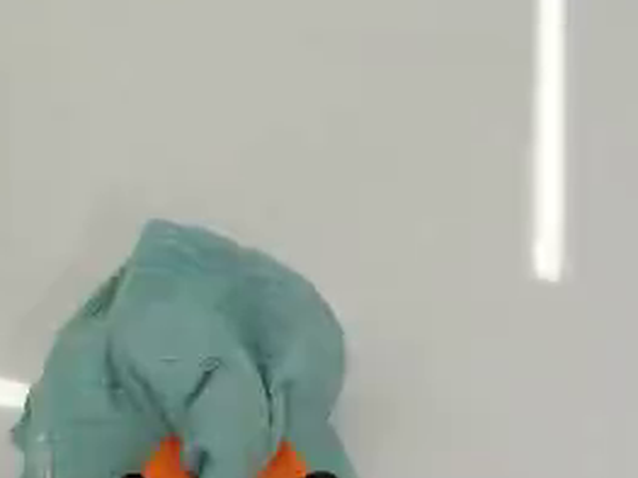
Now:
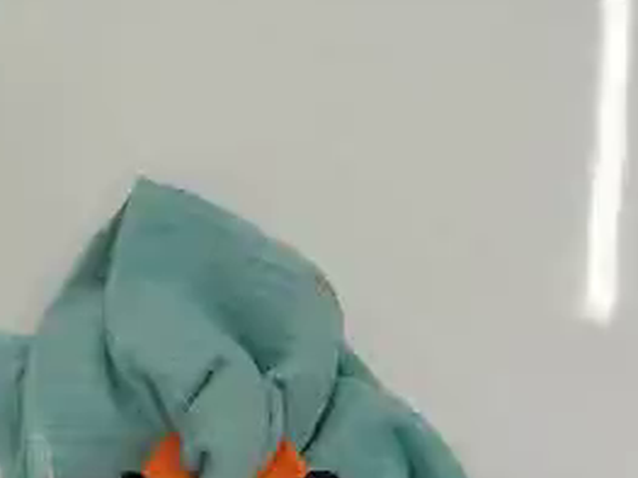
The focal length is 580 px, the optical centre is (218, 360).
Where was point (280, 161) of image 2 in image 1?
[112, 195]
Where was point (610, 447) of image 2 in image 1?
[383, 414]
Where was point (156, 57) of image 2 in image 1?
[4, 110]
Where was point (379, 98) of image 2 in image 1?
[198, 132]
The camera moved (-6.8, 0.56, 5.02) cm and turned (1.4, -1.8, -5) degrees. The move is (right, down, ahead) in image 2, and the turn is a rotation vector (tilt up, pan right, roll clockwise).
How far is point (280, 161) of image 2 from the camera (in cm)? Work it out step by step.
Match in image 1: (112, 195)
Lens distortion: small
With the camera's turn undone = (112, 195) rotated by (-1.4, 1.8, 5) degrees = (145, 203)
Parallax in x = 145 − 280 = -135 px
Pixels from centre = 145 − 218 = -73 px
Depth = (focal length × move right − pixels from centre × move ahead) / parallax = (580 × (-6.8) − (-73) × 5.02) / (-135) = (-3944 − (-366.46)) / (-135) = -3577.54 / (-135) = 26.5 cm
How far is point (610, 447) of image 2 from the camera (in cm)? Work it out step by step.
Match in image 1: (383, 414)
Lens distortion: small
With the camera's turn undone = (383, 414) rotated by (-1.4, 1.8, 5) degrees = (397, 444)
Parallax in x = 397 − 610 = -213 px
Pixels from centre = 397 − 218 = 179 px
Depth = (focal length × move right − pixels from centre × move ahead) / parallax = (580 × (-6.8) − 179 × 5.02) / (-213) = (-3944 − 898.58) / (-213) = -4842.58 / (-213) = 22.7 cm
